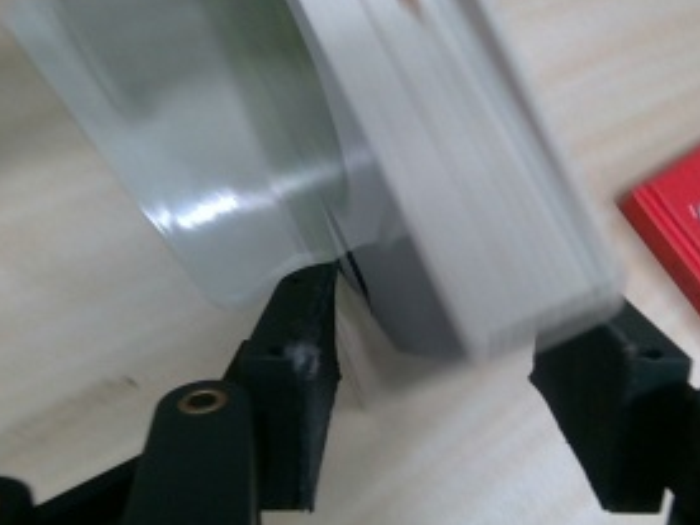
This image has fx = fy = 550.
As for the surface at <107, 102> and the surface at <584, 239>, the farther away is the surface at <107, 102>.
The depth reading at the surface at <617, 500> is 3.0in.
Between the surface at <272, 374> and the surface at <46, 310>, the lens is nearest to the surface at <272, 374>.
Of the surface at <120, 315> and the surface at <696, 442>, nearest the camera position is the surface at <696, 442>.
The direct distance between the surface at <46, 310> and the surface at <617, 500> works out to 6.3in.
